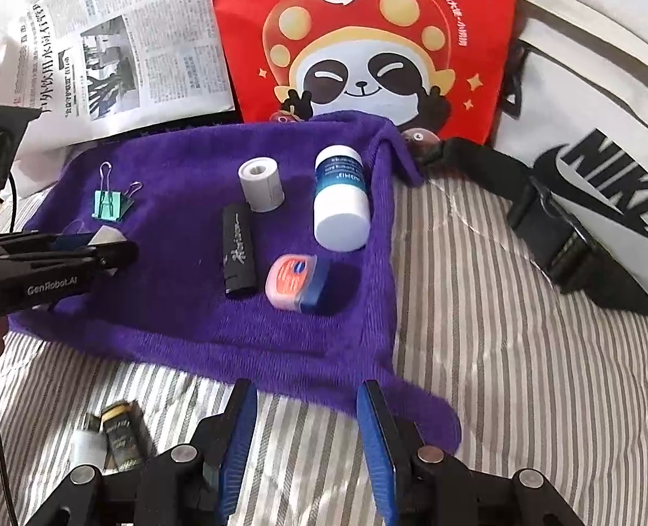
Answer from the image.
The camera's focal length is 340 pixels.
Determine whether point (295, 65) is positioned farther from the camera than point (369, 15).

yes

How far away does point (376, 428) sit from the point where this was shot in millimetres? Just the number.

86

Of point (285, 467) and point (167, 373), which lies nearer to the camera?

point (285, 467)

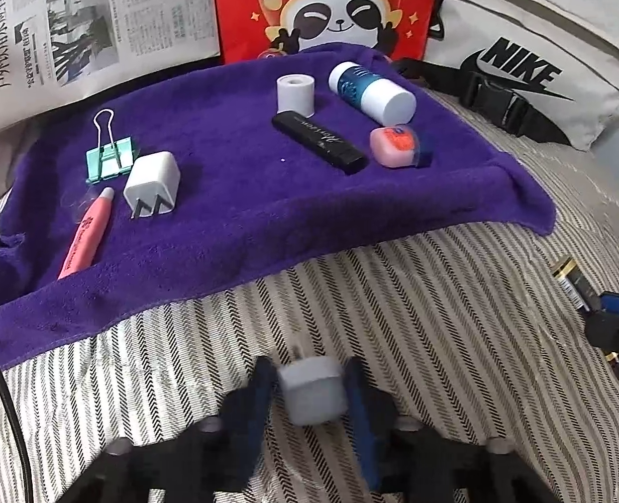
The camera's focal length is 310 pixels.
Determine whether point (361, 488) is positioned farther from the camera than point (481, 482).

yes

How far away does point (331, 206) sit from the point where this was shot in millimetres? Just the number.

126

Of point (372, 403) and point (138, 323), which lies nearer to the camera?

point (372, 403)

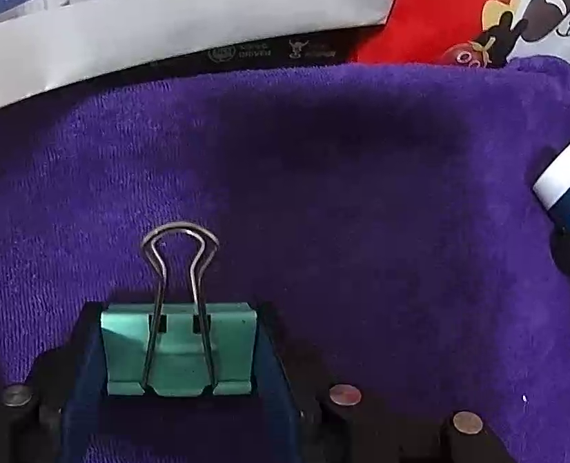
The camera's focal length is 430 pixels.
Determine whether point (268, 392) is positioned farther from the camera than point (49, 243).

no

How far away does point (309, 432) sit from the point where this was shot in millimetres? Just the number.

71

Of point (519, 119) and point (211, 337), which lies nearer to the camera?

point (211, 337)

